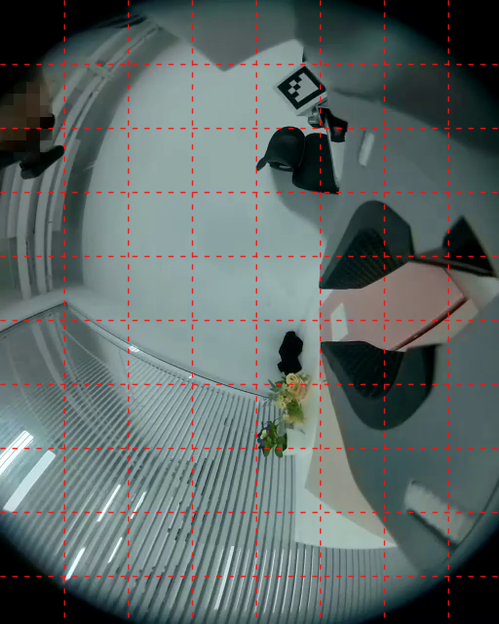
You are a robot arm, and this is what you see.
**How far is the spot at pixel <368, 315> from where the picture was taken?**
approximately 215 mm

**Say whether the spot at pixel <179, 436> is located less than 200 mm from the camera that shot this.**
no

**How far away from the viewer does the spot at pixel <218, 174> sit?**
approximately 561 mm

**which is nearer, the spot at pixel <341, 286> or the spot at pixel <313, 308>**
the spot at pixel <341, 286>

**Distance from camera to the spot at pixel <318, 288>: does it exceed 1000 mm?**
no

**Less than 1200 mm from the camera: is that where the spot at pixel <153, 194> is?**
yes

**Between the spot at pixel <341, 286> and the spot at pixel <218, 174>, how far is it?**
approximately 813 mm

